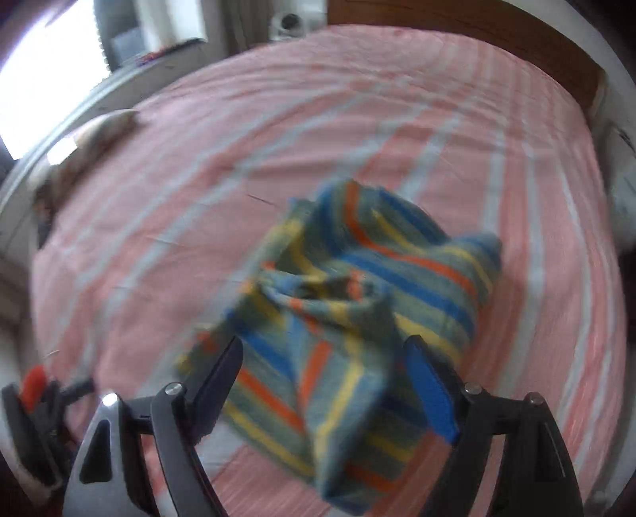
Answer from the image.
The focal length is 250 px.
- Which has the larger depth value, the spot at pixel (x=210, y=231) or the spot at pixel (x=206, y=352)?
- The spot at pixel (x=210, y=231).
- Let me check the distance from the spot at pixel (x=206, y=352) to the spot at pixel (x=326, y=207). A rough figure will do.
- Around 17 cm.
- What is the distance between the spot at pixel (x=278, y=308) and the spot at pixel (x=483, y=191), measured point to point? A rough figure will do.
- Around 32 cm.
- Please determine how far apart the spot at pixel (x=210, y=231) and the spot at pixel (x=234, y=184) are. A rough figure will do.
- Around 7 cm.
